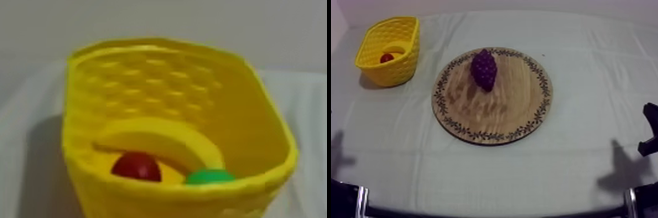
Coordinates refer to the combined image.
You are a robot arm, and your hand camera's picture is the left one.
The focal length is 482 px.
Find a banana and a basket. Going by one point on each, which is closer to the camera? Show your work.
Banana: at (159, 137), depth ≈ 51.5 cm
Basket: at (168, 214), depth ≈ 34.8 cm
Compare the depths: 34.8 < 51.5
Answer: basket
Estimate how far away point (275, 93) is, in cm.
64.9
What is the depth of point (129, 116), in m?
0.54
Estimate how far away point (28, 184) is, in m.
0.49
